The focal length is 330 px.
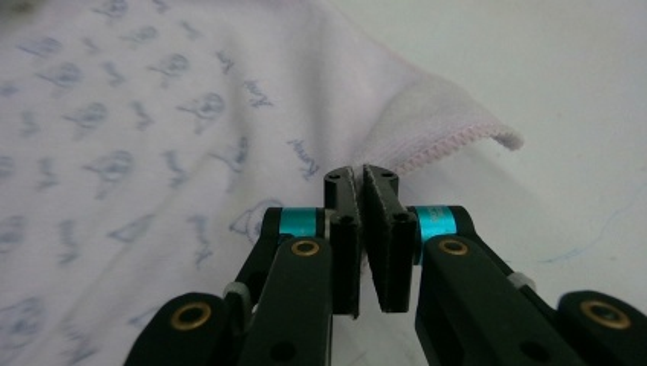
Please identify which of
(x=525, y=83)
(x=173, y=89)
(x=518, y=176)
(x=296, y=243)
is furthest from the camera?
(x=173, y=89)

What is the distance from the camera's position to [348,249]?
0.081 meters

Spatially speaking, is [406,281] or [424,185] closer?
[406,281]

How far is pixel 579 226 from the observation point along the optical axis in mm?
132

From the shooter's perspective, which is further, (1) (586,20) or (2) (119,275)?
(1) (586,20)

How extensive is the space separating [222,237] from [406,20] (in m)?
0.169

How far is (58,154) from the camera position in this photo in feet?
0.634

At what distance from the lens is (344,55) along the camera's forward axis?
0.613 ft

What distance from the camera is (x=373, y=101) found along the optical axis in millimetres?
173

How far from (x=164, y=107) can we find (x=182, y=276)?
0.356ft

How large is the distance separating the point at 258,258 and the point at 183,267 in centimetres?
8.5

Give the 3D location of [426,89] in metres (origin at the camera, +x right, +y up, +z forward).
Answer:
(0.052, 0.047, 0.165)

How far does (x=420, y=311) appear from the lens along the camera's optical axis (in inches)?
2.93

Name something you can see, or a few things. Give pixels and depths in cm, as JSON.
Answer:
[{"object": "pink-stitched hem", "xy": [460, 141], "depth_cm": 12.6}]

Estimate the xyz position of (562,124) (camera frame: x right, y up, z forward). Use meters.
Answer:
(0.113, 0.028, 0.156)

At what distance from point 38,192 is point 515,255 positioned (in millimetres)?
237

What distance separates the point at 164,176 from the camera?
0.566ft

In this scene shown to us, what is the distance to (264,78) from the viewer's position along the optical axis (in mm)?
196
